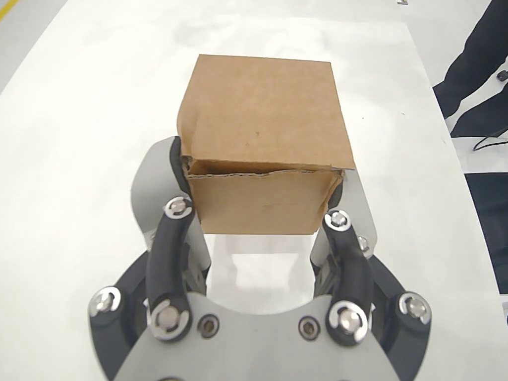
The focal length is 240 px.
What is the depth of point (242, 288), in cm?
20.7
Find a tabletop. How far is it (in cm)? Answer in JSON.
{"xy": [72, 94], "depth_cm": 30.5}
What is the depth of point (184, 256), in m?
0.081
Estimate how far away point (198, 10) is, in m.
0.387
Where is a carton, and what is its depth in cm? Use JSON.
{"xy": [266, 119], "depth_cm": 11.3}
